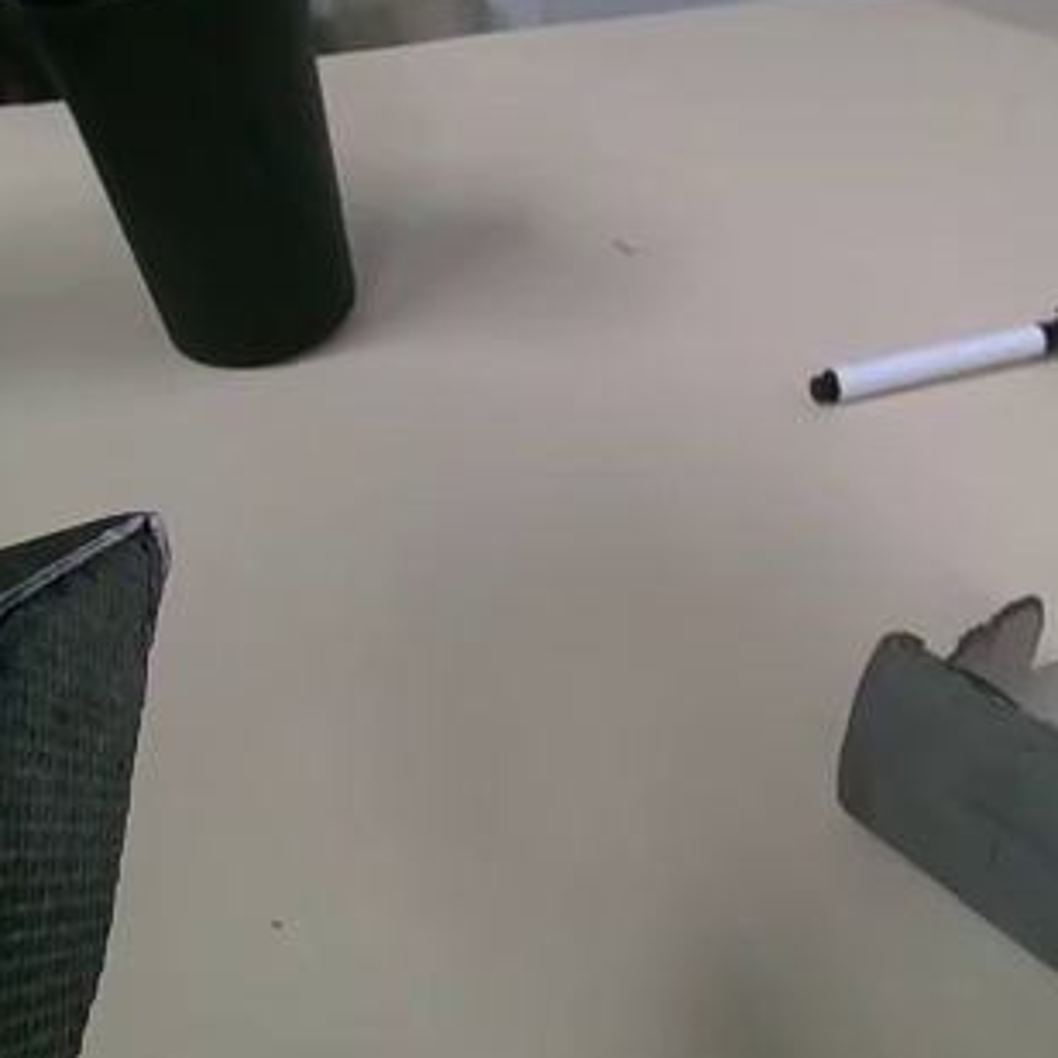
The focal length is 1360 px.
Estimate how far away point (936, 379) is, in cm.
36.9
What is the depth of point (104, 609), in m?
0.090
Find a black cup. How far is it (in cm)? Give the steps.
Pixel: (269, 273)
Opposite edges: (89, 151), (324, 119)
Apparent size = sqrt((324 - 89)^2 + (151 - 119)^2) = 237 px
Physical size ≈ 6.3 cm
Distance from the camera = focal length * physical size / apparent size = 1360 * 6.3 / 237 = 36.2 cm
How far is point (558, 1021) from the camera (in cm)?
20.5
